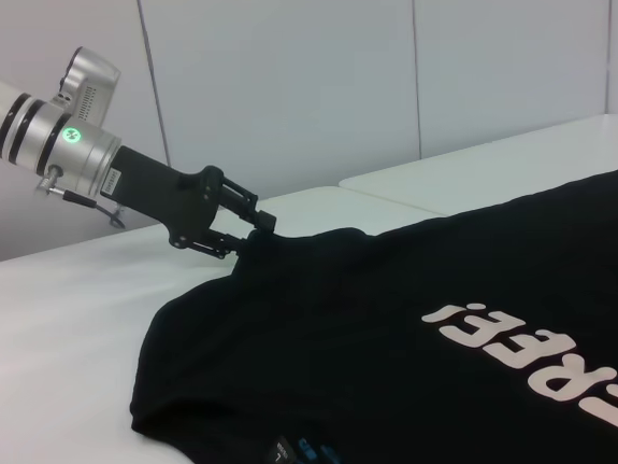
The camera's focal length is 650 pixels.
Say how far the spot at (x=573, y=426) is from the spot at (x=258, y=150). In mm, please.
666
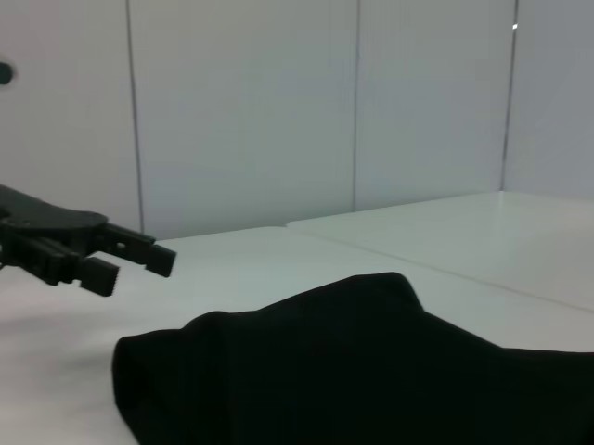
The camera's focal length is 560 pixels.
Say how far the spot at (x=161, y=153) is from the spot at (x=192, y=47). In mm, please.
168
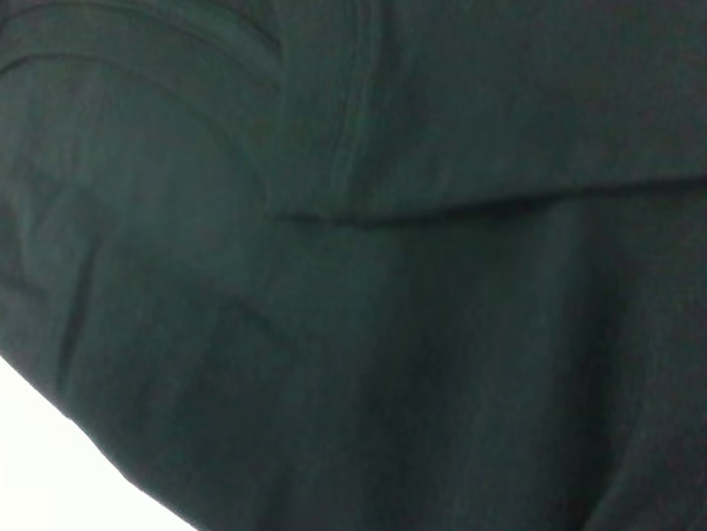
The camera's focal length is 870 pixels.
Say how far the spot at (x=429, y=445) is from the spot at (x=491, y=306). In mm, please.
43
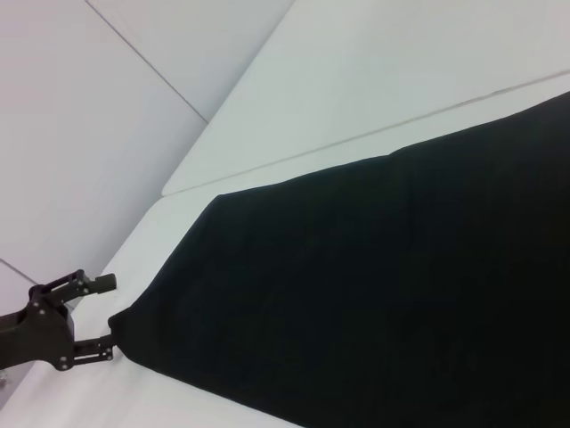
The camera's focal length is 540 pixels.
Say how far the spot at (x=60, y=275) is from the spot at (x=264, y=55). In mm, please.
535
